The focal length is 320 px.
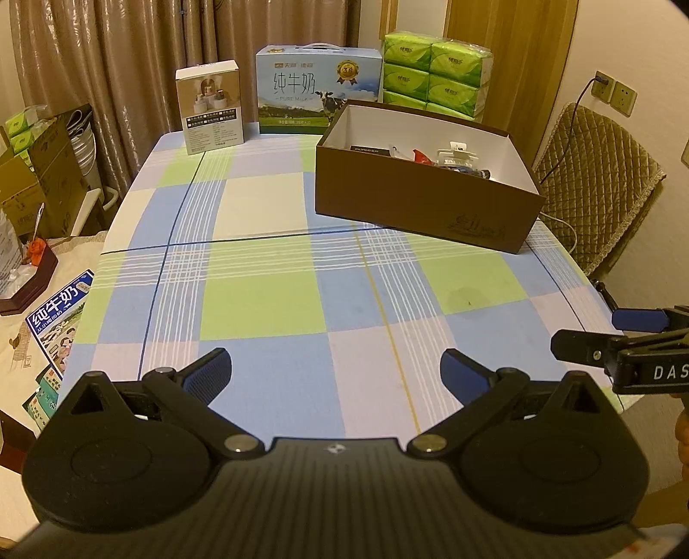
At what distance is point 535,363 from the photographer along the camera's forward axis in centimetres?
33.2

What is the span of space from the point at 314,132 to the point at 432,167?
15.79 inches

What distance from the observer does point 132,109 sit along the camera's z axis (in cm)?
120.6

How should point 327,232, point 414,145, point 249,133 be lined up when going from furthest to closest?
point 249,133 > point 414,145 > point 327,232

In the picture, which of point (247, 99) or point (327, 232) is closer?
point (327, 232)

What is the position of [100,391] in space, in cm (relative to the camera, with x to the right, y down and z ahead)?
(-6.6, 3.2, 6.7)

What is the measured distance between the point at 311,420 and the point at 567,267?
0.483m

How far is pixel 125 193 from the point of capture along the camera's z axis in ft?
4.785

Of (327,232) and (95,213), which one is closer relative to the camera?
(327,232)

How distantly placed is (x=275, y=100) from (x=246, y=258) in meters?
0.422

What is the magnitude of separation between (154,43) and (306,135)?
107.8cm

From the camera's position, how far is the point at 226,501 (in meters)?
0.042

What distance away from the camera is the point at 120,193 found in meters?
1.466

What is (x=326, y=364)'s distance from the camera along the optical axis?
1.085ft

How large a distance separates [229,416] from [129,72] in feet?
5.280

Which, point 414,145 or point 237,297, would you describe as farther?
point 414,145

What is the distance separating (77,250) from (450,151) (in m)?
1.089

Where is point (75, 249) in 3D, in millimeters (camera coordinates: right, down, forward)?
(-849, -83, 788)

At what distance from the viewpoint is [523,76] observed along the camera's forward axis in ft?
2.446

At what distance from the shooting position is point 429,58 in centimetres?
62.0

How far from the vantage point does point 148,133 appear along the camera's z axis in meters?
1.364

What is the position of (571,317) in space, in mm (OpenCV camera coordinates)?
(347, 64, 380)

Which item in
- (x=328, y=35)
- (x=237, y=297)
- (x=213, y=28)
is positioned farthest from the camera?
(x=328, y=35)
